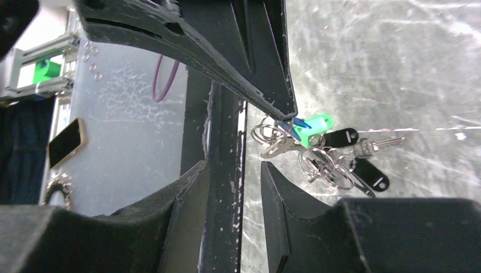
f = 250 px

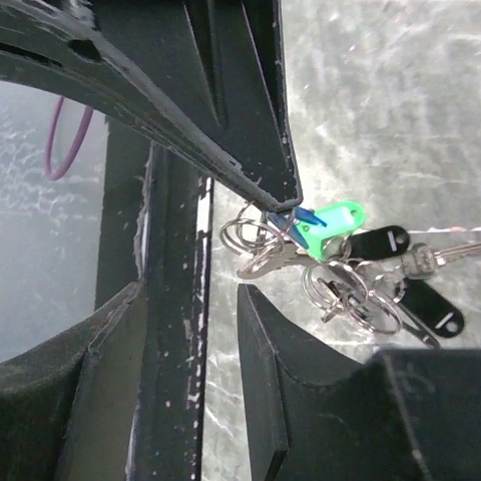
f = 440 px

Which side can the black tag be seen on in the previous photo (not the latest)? right
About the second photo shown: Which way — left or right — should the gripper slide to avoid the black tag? left
